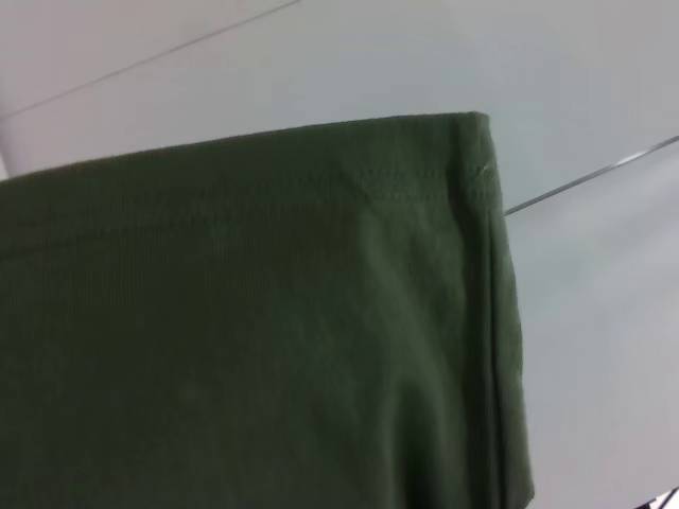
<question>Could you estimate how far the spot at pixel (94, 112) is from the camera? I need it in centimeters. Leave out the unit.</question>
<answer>82.7</answer>
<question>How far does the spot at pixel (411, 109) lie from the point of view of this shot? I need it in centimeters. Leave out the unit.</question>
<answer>82.3</answer>
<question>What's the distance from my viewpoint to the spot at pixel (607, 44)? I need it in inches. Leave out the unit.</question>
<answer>32.1</answer>
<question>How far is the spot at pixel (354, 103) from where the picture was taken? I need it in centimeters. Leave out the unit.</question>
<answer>82.7</answer>
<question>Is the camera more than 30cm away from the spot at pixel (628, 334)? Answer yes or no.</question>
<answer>yes</answer>
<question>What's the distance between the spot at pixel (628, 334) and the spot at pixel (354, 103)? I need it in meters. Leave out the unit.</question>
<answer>0.432</answer>
